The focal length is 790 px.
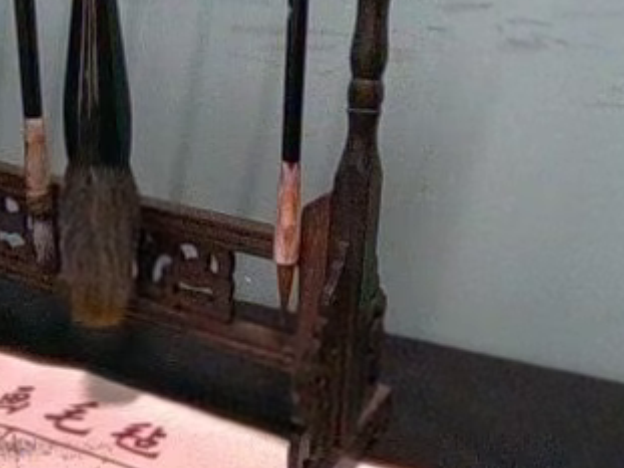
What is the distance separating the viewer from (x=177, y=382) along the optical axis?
38.9 centimetres

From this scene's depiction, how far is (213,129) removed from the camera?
44.8cm

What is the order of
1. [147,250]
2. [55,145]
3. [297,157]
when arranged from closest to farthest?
[297,157], [147,250], [55,145]

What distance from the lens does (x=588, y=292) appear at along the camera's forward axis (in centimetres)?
39.8

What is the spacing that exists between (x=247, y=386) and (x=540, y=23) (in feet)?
0.728

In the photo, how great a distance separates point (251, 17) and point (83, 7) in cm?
14.8

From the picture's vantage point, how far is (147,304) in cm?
34.1

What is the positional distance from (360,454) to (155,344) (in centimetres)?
13.8

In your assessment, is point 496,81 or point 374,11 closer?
point 374,11

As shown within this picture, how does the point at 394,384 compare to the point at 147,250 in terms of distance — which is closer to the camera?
the point at 147,250

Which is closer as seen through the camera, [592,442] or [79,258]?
[79,258]

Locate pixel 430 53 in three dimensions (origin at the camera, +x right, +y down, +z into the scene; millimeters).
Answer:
(58, -88, 393)

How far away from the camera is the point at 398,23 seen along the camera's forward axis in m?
0.394

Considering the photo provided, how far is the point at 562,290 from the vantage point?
0.403 m

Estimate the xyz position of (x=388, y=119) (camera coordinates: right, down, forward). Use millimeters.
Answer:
(39, -58, 408)

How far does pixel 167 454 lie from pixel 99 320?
0.065 metres

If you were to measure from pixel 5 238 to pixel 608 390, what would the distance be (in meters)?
0.309

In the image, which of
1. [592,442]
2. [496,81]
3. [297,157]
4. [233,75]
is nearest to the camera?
[297,157]

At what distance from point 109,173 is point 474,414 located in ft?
0.666

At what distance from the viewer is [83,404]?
14.45 inches

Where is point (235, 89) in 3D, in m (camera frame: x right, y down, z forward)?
(-0.042, -0.079, 0.436)

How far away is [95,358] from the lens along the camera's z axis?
0.406m

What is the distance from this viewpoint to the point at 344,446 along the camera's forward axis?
31.6 cm
